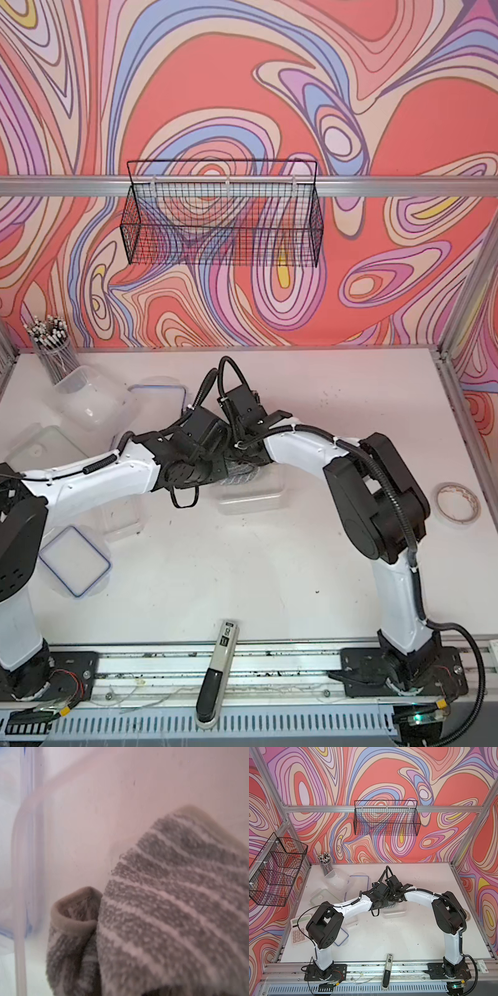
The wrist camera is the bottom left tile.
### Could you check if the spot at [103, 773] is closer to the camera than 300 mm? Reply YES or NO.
YES

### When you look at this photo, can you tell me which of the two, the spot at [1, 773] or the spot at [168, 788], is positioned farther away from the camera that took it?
The spot at [1, 773], I'd say.

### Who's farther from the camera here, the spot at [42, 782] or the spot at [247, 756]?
the spot at [42, 782]

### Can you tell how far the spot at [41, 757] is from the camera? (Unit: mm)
Maybe 154 mm.

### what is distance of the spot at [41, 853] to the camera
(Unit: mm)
About 159 mm from the camera.

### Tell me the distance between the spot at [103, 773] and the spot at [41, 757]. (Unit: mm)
They're about 87 mm apart.

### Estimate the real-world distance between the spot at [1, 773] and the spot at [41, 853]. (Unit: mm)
Approximately 129 mm.

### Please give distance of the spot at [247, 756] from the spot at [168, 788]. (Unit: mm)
Somewhere around 50 mm.

